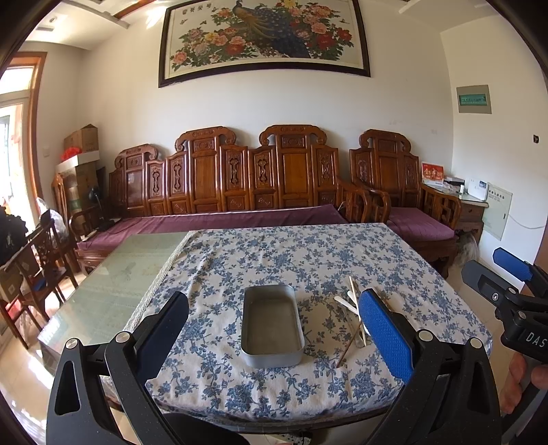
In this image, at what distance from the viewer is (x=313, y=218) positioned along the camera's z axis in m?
1.367

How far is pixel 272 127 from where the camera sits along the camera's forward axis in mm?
1488

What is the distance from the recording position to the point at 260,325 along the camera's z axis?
470mm

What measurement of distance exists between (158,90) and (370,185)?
2.028 m

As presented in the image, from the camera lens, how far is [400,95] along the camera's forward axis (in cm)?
134.5

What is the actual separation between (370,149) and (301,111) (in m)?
0.650

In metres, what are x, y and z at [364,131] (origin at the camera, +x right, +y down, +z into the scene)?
(0.761, -0.855, 1.507)

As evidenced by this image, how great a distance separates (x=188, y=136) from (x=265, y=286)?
4.912 feet

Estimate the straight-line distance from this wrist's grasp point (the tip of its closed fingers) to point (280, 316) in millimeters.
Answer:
403

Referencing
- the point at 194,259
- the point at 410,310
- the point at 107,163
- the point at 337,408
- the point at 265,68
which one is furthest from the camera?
the point at 107,163

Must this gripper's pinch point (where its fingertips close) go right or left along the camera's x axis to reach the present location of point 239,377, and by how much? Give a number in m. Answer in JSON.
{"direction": "left", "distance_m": 0.067}

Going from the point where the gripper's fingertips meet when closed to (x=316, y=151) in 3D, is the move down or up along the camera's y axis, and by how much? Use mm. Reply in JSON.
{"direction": "up", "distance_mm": 672}

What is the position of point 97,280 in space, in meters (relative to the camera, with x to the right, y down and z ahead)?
(-0.696, 0.186, 0.599)

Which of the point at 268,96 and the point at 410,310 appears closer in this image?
the point at 410,310

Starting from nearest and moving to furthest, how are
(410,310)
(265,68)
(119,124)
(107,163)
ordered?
(410,310)
(265,68)
(119,124)
(107,163)

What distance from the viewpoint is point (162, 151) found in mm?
1565

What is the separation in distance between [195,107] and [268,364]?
1.801 meters

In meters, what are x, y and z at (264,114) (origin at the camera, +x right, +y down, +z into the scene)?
(-0.072, -0.939, 1.477)

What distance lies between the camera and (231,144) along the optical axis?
1.529m

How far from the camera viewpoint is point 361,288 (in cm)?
56.9

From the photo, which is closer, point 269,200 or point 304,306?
point 304,306

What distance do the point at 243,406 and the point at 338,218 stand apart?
124.9cm

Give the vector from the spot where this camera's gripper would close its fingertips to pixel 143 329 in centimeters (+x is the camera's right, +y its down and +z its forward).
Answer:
(-5.8, 0.9, -5.7)

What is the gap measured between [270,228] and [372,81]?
1.584 meters

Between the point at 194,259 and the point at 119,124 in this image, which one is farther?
the point at 119,124

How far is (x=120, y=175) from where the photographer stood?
5.122ft

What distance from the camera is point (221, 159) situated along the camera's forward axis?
5.085ft
